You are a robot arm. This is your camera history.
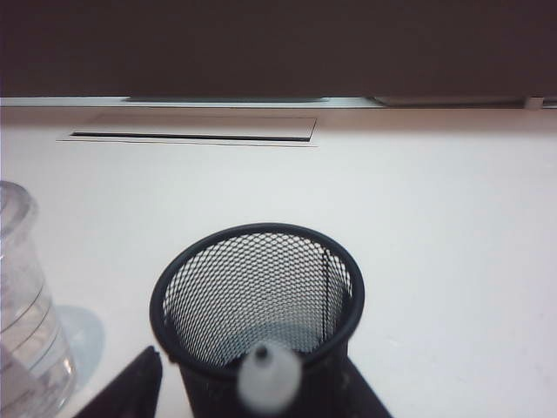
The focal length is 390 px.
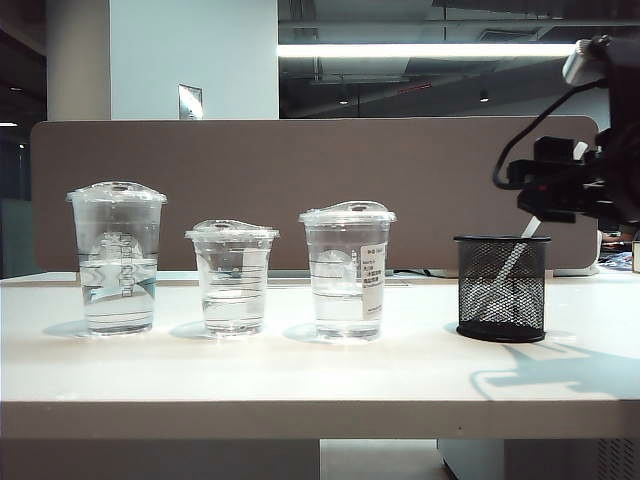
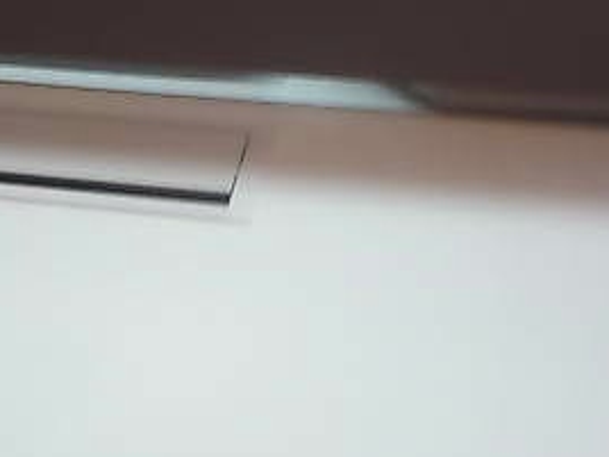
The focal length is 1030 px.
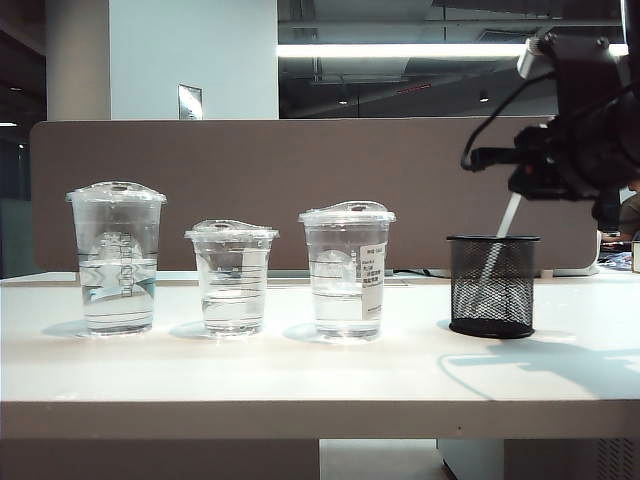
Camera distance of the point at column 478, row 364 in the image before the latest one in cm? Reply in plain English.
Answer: 39.3 cm.
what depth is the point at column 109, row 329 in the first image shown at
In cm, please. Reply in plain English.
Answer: It's 28.0 cm away.
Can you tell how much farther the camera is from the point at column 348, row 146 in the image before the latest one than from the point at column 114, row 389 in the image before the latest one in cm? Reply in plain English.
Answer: Looks like 18.9 cm.
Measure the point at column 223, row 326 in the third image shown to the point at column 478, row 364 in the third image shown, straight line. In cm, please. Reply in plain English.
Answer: The distance is about 9.7 cm.
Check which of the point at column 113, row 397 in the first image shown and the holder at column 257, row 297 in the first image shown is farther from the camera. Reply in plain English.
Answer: The holder at column 257, row 297 in the first image shown is the more distant one.
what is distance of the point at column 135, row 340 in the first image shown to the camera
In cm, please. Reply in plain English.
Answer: 27.0 cm, roughly.
